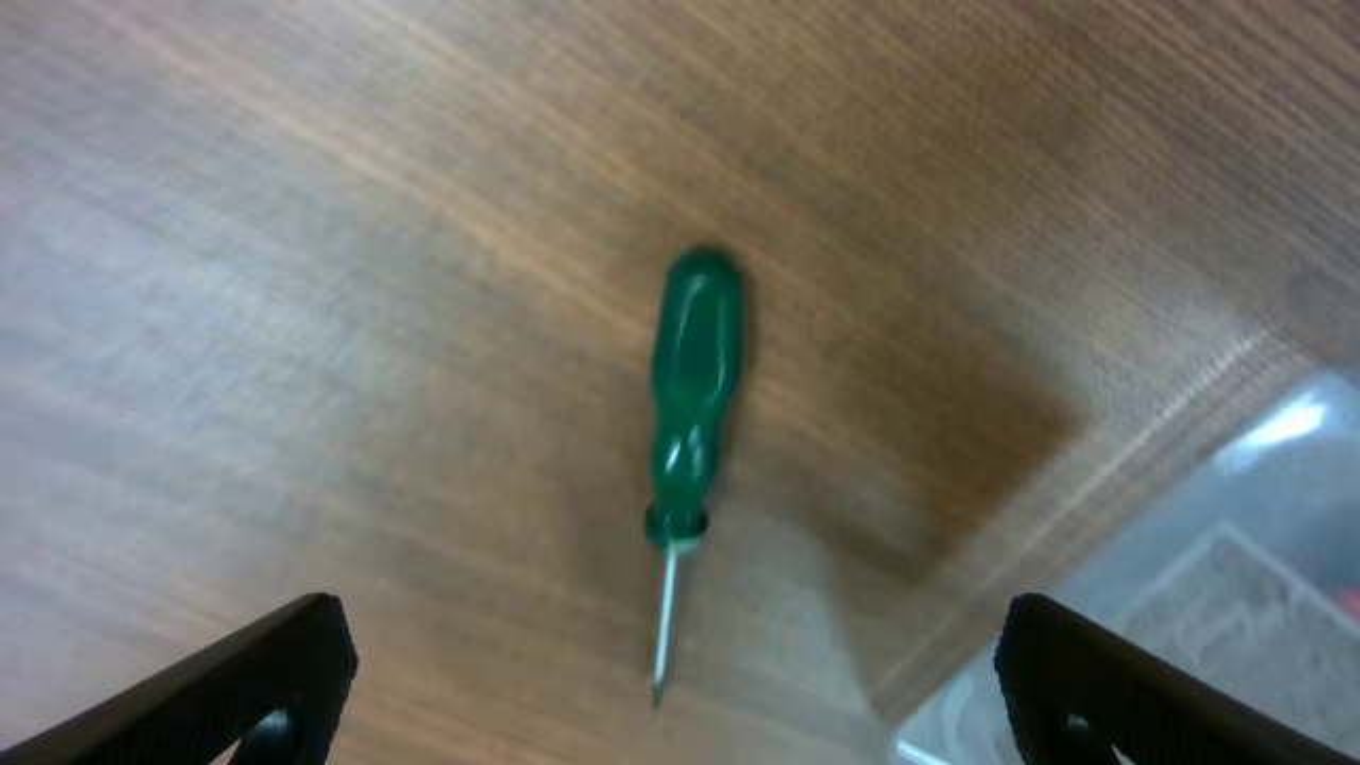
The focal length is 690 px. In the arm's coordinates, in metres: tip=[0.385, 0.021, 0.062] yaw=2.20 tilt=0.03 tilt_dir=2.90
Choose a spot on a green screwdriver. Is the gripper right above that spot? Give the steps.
Green screwdriver: at (695, 358)
Going straight down, the gripper lands at: (671, 426)
Error right in the picture ≈ 0.005 m
Error up in the picture ≈ 0.016 m
Picture right, in the arm's axes = (cos(yaw), sin(yaw)) = (cos(2.20), sin(2.20)) = (-0.589, 0.808)
Picture up, in the arm's axes = (-sin(yaw), cos(yaw)) = (-0.808, -0.589)
Move = error right * picture right + error up * picture up = 0.005 * (-0.589, 0.808) + 0.016 * (-0.808, -0.589) = (-0.016, -0.005) m
Goal = tip + move = (0.385, 0.021) + (-0.016, -0.005) = (0.369, 0.016) m
Length of the move = sqrt((-0.016)^2 + (-0.005)^2) = 0.017 m
Lined up (within 0.02 m)? 0.017 < 0.02, so yes
